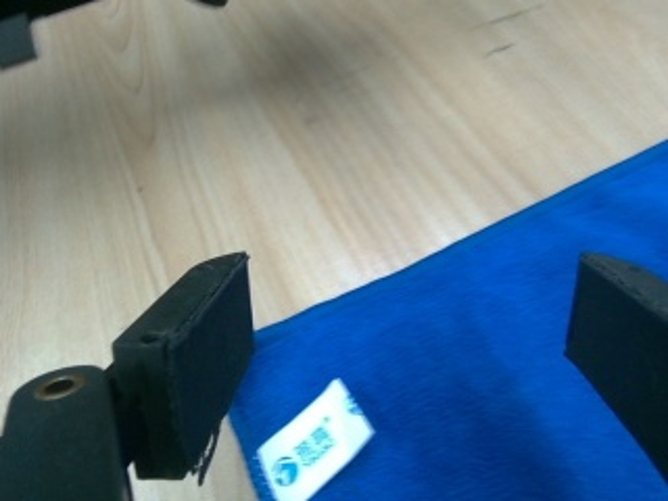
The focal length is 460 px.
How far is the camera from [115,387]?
0.067m

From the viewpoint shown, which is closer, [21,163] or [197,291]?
[197,291]

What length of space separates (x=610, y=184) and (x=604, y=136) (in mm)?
26

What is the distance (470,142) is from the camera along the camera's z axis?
0.191m

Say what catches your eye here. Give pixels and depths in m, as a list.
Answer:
- white label [312, 451]: 0.137 m

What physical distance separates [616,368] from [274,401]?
0.103 metres

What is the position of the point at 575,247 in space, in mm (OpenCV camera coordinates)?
(88, -1, 159)

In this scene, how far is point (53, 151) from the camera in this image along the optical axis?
8.95 inches

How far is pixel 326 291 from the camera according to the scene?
0.167 m

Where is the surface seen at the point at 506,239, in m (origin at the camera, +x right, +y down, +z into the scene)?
(0.065, -0.004, 0.165)

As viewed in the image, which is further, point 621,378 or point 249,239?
point 249,239

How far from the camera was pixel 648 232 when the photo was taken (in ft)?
0.514

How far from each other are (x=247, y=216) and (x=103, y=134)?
0.095m

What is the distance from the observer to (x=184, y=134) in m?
0.220

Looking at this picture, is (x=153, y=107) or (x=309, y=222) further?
(x=153, y=107)

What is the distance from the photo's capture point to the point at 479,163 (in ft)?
0.608

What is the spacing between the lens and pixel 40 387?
0.065 m

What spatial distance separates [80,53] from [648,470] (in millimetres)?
323
